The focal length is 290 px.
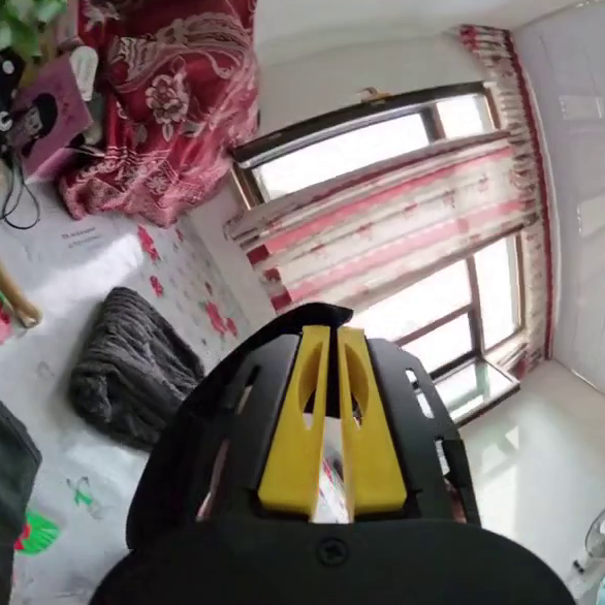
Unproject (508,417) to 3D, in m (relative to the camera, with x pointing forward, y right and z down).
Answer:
(3.284, 2.963, 1.643)

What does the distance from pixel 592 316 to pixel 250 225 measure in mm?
4282

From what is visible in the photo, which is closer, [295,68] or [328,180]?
[295,68]

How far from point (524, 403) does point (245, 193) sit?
4.65 meters

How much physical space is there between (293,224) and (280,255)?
0.33 m

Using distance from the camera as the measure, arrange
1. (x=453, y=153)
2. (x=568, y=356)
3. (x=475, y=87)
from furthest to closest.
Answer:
(x=568, y=356), (x=453, y=153), (x=475, y=87)

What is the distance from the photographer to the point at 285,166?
2.74 meters

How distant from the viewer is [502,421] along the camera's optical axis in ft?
10.83

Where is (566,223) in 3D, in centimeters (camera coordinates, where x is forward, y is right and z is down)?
(262.4, 328.3, -110.1)

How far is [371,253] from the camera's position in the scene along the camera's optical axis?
2.87 m

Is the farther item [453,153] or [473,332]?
[473,332]

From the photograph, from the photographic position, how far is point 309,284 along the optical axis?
2975 millimetres

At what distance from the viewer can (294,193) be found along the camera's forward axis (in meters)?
2.48

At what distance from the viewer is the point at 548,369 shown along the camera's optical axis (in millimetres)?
3490

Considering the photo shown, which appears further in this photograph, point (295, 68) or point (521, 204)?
point (521, 204)

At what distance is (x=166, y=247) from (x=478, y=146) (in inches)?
123.23

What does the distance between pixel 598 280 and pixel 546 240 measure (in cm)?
90.3

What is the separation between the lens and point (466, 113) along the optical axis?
101.75 inches

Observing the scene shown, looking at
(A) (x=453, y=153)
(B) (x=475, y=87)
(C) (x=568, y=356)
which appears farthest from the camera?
(C) (x=568, y=356)

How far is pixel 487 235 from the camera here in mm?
2905

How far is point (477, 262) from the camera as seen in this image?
3.18m

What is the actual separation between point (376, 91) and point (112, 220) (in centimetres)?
200.6

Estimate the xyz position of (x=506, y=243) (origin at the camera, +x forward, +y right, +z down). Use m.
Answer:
(3.116, 2.600, -0.827)
